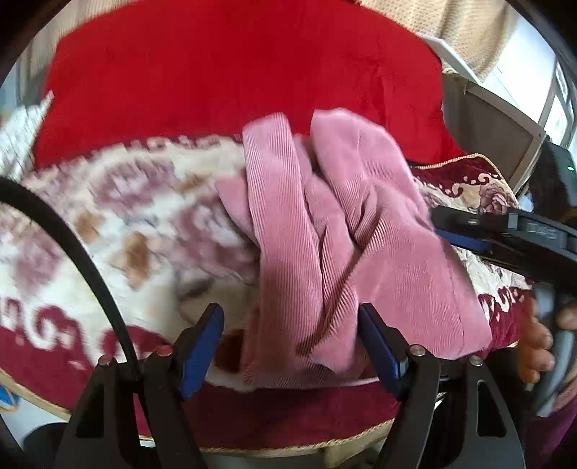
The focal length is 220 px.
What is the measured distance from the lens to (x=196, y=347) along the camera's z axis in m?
0.080

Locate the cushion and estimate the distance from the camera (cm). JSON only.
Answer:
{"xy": [230, 72], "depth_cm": 39.6}

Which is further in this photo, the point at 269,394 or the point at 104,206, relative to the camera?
the point at 104,206

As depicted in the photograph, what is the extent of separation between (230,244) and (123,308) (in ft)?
0.436

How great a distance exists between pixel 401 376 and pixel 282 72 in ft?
1.963

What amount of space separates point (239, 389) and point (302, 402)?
0.054 meters

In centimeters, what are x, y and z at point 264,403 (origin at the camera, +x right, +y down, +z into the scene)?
(-1.9, 12.8, 14.9)

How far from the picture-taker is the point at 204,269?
207 mm

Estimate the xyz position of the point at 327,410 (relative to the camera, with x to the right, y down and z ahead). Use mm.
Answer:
(35, 141, 153)

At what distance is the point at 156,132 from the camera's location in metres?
0.393

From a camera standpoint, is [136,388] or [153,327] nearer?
[136,388]

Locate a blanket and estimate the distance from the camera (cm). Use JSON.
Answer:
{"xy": [136, 224], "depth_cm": 23.2}

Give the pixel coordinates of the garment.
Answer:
(360, 231)

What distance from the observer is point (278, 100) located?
44.2 centimetres

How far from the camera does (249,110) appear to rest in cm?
43.6

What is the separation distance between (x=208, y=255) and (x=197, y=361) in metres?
0.149

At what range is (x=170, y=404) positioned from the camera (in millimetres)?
48

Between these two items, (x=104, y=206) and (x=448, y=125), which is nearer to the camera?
(x=104, y=206)

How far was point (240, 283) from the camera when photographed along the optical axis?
20.4 centimetres

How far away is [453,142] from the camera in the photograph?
2.007 ft
